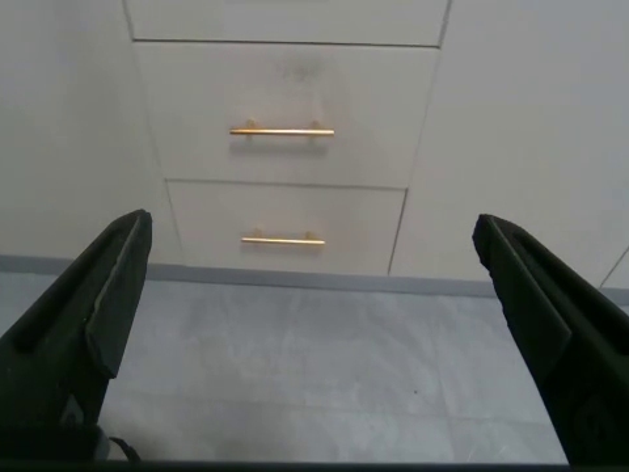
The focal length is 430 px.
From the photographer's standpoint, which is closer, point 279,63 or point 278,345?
point 279,63

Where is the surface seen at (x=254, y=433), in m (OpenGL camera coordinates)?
(-0.099, -0.323, -0.688)

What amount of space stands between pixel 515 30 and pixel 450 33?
0.075 meters

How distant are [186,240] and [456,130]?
0.489 meters

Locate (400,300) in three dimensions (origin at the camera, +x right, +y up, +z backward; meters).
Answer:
(0.173, -0.134, -0.886)

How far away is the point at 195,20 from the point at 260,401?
594mm

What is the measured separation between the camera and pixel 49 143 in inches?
25.23

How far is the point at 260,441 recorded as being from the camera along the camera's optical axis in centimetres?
67.7

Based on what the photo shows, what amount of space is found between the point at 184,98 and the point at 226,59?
0.086m

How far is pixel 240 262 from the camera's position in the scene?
0.799 meters

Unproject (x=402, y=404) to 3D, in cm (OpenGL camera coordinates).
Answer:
(14.6, -28.3, -72.4)

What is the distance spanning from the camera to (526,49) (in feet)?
1.729

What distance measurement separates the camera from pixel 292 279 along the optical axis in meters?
0.895

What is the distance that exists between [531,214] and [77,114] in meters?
0.718

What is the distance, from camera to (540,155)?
2.060 feet

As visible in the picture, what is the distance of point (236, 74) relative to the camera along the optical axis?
55.5 centimetres

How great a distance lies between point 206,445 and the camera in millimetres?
671

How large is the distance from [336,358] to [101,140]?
54.7 centimetres

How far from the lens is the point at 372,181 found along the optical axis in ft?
2.175
